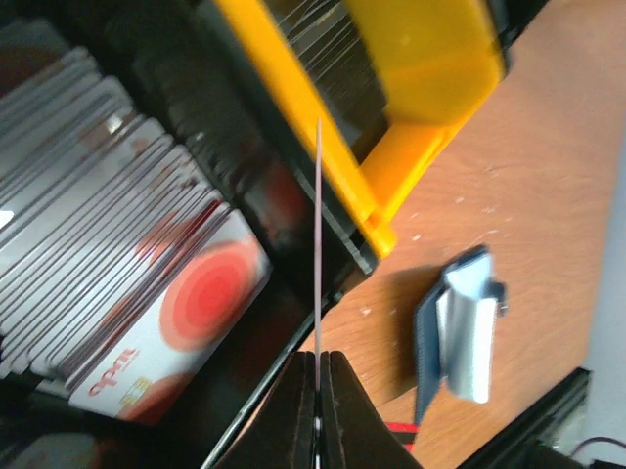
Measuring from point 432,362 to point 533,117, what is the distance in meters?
0.293

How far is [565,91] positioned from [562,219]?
17.0 centimetres

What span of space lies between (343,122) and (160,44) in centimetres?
11.3

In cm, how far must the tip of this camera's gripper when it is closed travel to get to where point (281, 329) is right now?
8.5

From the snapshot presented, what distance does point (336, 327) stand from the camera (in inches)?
10.07

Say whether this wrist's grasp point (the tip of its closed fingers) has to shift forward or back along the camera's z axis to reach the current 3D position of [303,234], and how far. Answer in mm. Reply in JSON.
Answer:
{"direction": "forward", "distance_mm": 55}

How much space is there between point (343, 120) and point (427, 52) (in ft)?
0.178

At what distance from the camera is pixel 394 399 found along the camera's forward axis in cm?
31.4

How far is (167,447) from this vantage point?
15.8cm

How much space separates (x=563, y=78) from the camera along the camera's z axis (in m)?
0.454

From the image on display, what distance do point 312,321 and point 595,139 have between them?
0.603 meters

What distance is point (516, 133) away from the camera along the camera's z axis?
15.47 inches

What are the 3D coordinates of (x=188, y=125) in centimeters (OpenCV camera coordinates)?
(-4.4, -4.0, 13.7)

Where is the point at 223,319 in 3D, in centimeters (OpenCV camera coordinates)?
(-4.0, 3.9, 17.8)

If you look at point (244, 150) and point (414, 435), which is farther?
point (414, 435)

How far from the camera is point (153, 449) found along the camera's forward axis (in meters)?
0.155

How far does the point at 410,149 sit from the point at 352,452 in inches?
7.76

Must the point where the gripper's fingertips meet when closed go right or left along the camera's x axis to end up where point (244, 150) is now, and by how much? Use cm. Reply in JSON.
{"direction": "left", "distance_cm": 2.3}

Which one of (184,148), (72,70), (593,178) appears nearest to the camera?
(72,70)

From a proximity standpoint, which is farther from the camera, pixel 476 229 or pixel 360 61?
pixel 476 229

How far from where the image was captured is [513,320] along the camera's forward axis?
46.0cm

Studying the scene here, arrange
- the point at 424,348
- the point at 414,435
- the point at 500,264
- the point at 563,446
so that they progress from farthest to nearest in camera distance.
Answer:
the point at 563,446 → the point at 500,264 → the point at 414,435 → the point at 424,348

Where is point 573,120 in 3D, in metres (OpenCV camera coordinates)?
(0.345, -0.150, 0.495)

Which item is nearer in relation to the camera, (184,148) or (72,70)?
(72,70)

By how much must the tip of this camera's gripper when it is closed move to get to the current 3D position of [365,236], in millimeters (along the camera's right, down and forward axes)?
(19, -34, 45)

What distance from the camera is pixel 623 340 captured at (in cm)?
71.7

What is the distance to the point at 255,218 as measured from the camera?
0.549 feet
